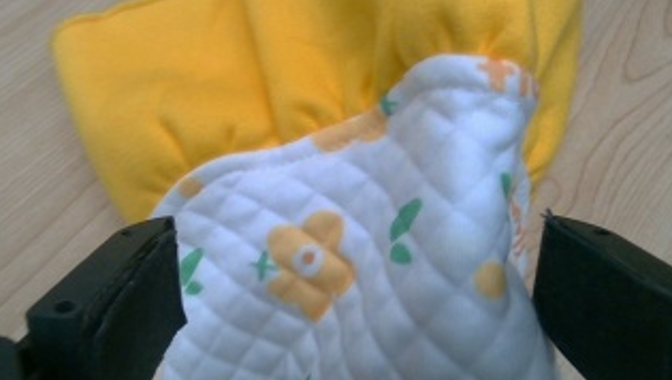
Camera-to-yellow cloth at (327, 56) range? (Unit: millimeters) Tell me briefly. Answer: Somewhere near 140 mm.
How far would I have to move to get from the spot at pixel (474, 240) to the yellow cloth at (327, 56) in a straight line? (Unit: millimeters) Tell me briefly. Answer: It comes to 79 mm.
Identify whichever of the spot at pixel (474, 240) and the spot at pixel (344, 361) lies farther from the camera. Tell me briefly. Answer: It would be the spot at pixel (344, 361).
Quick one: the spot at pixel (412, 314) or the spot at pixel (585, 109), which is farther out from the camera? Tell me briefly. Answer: The spot at pixel (585, 109) is the farther one.
